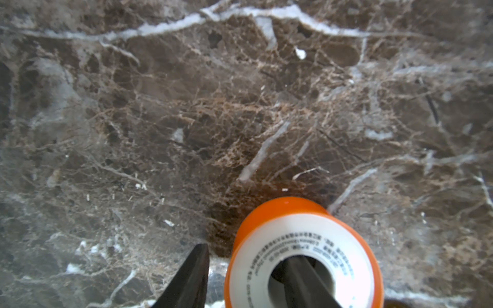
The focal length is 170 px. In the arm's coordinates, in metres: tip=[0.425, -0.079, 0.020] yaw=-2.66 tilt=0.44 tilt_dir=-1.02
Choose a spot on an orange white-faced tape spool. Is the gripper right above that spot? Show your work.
Orange white-faced tape spool: at (301, 229)
Spot straight below the gripper: (244, 251)
Error right in the image ≈ 0.027 m
Error up in the image ≈ 0.019 m
Image right, in the arm's axes = (cos(yaw), sin(yaw)) = (cos(-2.66), sin(-2.66)) = (-0.886, -0.463)
Image up, in the arm's axes = (-sin(yaw), cos(yaw)) = (0.463, -0.886)
Move = error right × image right + error up × image up = 0.027 × (-0.886, -0.463) + 0.019 × (0.463, -0.886) = (-0.015, -0.029) m
Goal = tip + move = (0.425, -0.079) + (-0.015, -0.029) = (0.410, -0.108) m
Length of the move = √((-0.015)² + (-0.029)²) = 0.033 m
Lined up (within 0.02 m)? 0.033 ≥ 0.02, so no
